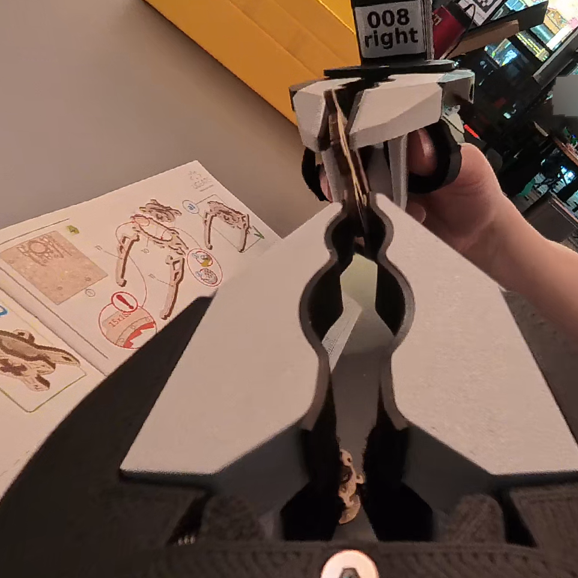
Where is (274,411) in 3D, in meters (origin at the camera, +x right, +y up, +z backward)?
(-0.001, -0.018, -0.076)

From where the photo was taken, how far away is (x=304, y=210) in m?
0.358

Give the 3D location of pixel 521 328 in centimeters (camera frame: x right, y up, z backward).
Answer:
(4.2, -0.7, -8.2)

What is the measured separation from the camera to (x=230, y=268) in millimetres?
264

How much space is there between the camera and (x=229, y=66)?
439 millimetres

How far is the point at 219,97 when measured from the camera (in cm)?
39.3

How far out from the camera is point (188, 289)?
237 mm

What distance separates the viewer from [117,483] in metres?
0.071

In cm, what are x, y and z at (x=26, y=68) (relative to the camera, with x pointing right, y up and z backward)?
(-13.5, 11.9, -27.2)

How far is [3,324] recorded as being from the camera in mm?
165

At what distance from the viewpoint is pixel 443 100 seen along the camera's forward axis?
190 mm

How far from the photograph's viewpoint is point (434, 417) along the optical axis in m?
0.071
